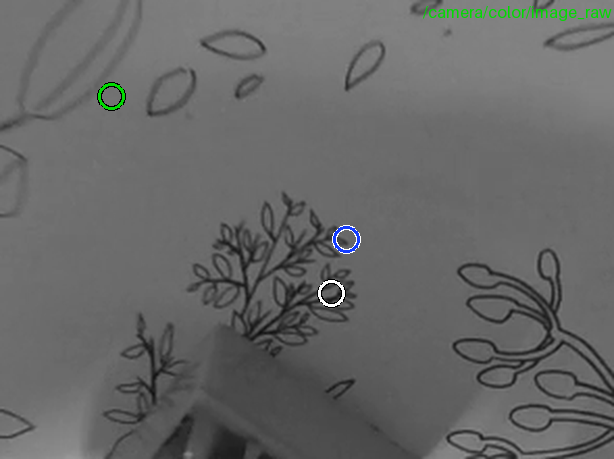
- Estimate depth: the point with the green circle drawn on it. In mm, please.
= 90
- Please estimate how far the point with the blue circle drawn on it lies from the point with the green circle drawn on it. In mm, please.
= 31
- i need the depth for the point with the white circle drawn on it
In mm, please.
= 95
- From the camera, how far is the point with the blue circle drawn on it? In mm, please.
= 94
